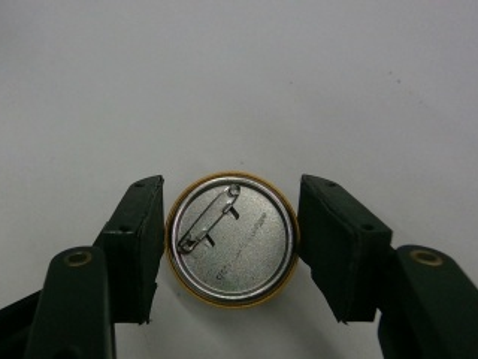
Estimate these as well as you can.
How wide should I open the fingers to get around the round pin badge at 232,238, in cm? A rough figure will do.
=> I'd say 4cm.
